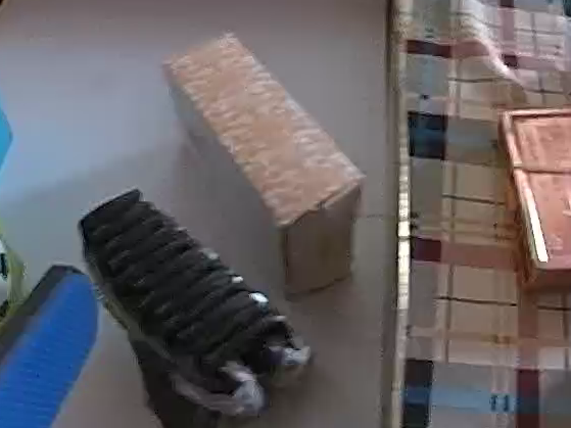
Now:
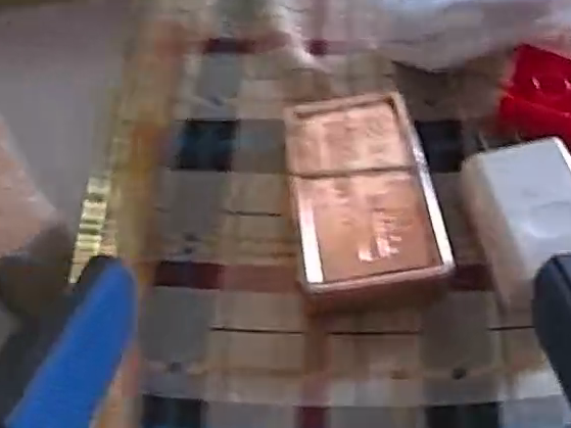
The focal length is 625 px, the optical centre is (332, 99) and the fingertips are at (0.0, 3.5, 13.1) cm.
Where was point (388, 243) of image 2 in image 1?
out of view
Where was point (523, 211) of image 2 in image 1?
out of view
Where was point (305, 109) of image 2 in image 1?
[519, 113]
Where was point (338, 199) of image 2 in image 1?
[555, 193]
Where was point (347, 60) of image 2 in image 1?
[538, 76]
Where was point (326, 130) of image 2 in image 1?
[539, 132]
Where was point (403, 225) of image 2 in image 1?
out of view
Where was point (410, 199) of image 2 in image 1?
out of view
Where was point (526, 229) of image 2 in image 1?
out of view
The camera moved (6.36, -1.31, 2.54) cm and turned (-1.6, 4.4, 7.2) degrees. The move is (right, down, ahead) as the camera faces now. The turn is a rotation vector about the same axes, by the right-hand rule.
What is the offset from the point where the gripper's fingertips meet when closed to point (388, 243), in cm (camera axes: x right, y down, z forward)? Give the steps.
Same point in image 1: out of view, so can't triangulate
Depth by eye ≈ 17.7 cm
Right of the camera = (x - centre x) * depth / focal length = (388 - 332) * 17.7 / 625 = 1.6 cm
Down from the camera = (y - centre y) * depth / focal length = (243 - 99) * 17.7 / 625 = 4.1 cm
From the fingertips = (right, down, depth) - fingertips = (1.6, 4.1, 17.7) - (0.0, 3.5, 13.1) = (1.6, 0.6, 4.6) cm
Is that point where the fingertips would close? no
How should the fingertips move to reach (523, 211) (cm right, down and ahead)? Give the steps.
Same point in image 1: out of view, so can't triangulate
Depth by eye ≈ 17.8 cm
Right of the camera ≈ 5.7 cm
Down from the camera ≈ 3.3 cm
From the fingertips = (right, down, depth) - fingertips = (5.7, 3.3, 17.8) - (0.0, 3.5, 13.1) = (5.7, -0.2, 4.7) cm
Is that point where the fingertips would close? no
